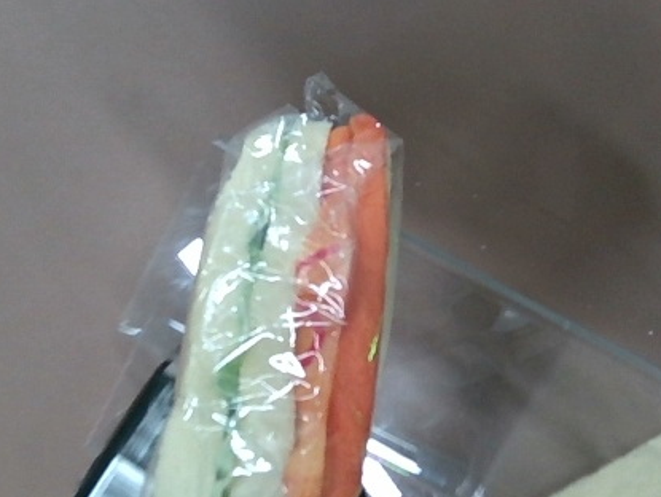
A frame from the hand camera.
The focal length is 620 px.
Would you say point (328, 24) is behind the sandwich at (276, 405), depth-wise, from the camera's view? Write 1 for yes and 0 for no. 1
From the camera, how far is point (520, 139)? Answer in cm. About 36.2 cm
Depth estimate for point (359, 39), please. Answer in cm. About 35.6 cm
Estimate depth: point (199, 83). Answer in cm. About 35.7 cm
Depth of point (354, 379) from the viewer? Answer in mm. About 146 mm
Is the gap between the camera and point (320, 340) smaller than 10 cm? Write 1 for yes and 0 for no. 0
